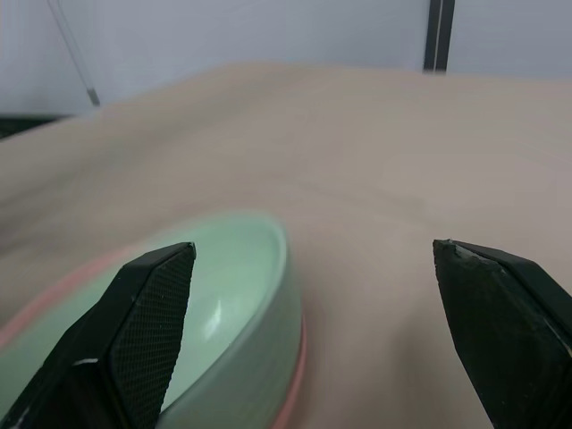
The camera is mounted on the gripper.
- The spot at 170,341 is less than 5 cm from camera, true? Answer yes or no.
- no
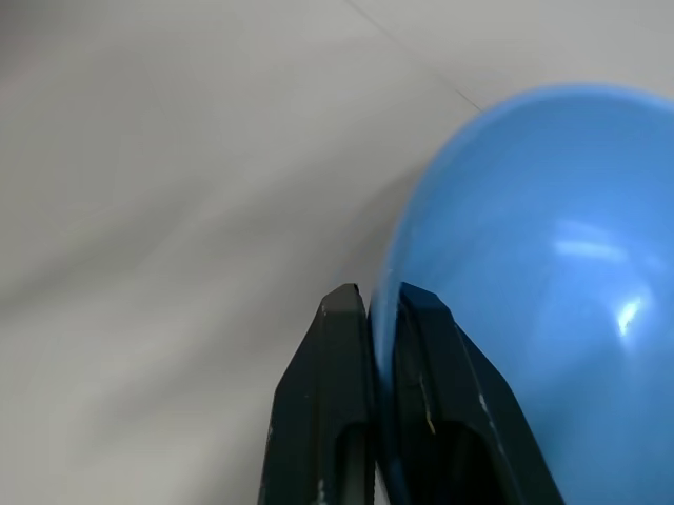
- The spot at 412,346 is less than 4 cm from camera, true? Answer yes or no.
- no
